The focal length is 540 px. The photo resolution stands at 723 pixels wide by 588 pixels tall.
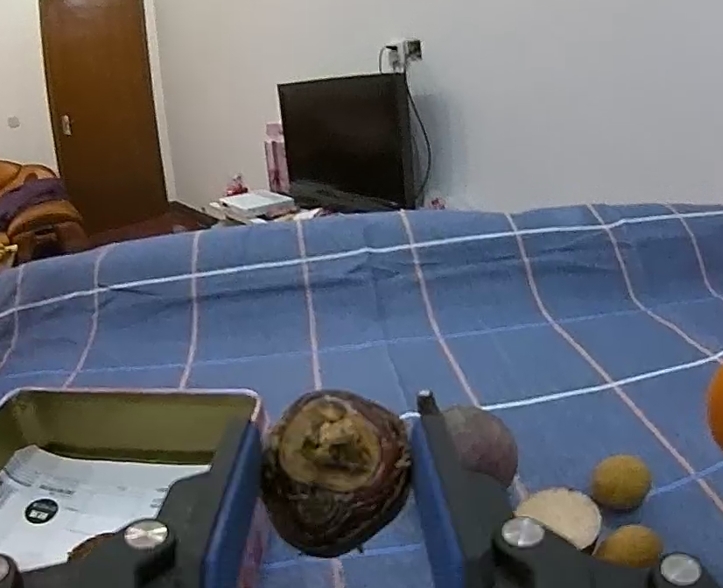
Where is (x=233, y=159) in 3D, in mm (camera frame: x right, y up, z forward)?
(-775, 816, 3120)

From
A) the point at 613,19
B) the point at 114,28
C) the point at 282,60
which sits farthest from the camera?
the point at 114,28

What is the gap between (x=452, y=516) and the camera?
0.084 m

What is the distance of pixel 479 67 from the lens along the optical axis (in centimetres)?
145.5

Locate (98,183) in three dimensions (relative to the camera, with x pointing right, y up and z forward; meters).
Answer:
(-2.106, 0.894, 3.873)

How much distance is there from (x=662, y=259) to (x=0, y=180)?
3894 mm

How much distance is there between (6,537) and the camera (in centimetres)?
19.6

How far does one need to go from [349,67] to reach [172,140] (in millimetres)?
2570

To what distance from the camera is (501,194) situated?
153.9 centimetres

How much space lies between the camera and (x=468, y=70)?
1495 millimetres

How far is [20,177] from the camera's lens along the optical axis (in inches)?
124.03

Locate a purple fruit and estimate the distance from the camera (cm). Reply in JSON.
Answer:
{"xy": [482, 443], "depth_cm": 20.7}

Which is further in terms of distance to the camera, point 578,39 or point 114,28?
point 114,28

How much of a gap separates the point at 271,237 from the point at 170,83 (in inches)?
156.35

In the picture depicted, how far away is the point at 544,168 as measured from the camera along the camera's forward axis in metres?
1.384

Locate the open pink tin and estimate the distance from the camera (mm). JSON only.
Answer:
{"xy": [36, 413], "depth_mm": 252}

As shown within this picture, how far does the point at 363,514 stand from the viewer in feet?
0.353

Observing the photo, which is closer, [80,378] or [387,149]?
[80,378]

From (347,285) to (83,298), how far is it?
0.737 feet
